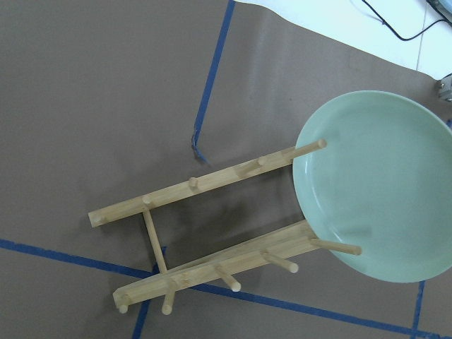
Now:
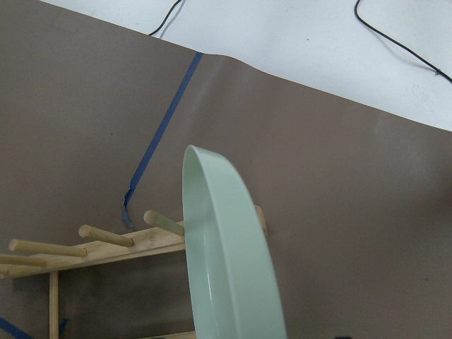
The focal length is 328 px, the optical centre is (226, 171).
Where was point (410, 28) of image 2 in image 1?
out of view
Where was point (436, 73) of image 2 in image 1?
[383, 23]
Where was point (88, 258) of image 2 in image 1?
[199, 189]
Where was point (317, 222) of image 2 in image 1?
hidden
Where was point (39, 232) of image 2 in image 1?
[115, 178]
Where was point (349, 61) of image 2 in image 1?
[325, 9]
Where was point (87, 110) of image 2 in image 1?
[130, 55]
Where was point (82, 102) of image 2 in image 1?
[123, 47]
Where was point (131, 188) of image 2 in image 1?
[194, 129]
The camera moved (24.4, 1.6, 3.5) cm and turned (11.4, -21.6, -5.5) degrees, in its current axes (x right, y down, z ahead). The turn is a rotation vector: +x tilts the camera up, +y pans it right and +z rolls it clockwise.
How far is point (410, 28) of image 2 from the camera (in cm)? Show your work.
In image 1: out of view, so can't triangulate
Depth by eye ≈ 52.5 cm
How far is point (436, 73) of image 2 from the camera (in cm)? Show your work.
In image 1: (383, 23)
Lens distortion: small
Without the rotation = (383, 23) rotated by (-11.4, 21.6, 5.5) degrees = (573, 89)
Parallax in x = 573 − 436 = 137 px
Pixels from centre = 573 − 226 = 347 px
Depth = (focal length × move right − pixels from centre × move ahead) / parallax = (328 × 24.4 − 347 × 3.5) / 137 = (8003.2 − 1214.5) / 137 = 6788.7 / 137 = 49.6 cm
